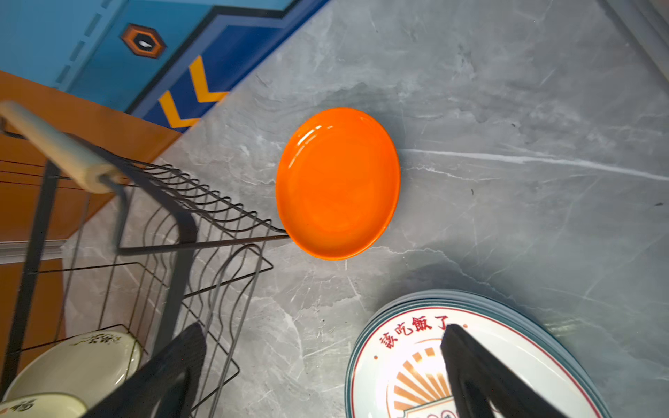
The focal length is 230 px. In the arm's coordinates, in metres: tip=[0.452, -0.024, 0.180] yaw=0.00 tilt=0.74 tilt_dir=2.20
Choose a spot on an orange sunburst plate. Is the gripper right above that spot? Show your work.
Orange sunburst plate: at (398, 347)
Going straight down, the gripper lands at: (401, 271)
Error right in the picture ≈ 0.001 m
Error up in the picture ≈ -0.057 m
Picture right, in the arm's axes = (cos(yaw), sin(yaw)) = (cos(0.00), sin(0.00)) = (1.000, 0.000)
Picture up, in the arm's axes = (-sin(yaw), cos(yaw)) = (0.000, 1.000)
Move = error right × picture right + error up × picture up = 0.001 × (1.000, 0.000) + (-0.057) × (0.000, 1.000) = (0.001, -0.057) m
Goal = tip + move = (0.452, -0.024) + (0.001, -0.057) = (0.453, -0.081) m
Length of the move = √(0.001² + (-0.057)²) = 0.057 m
Lined up (within 0.02 m)? 0.057 ≥ 0.02, so no
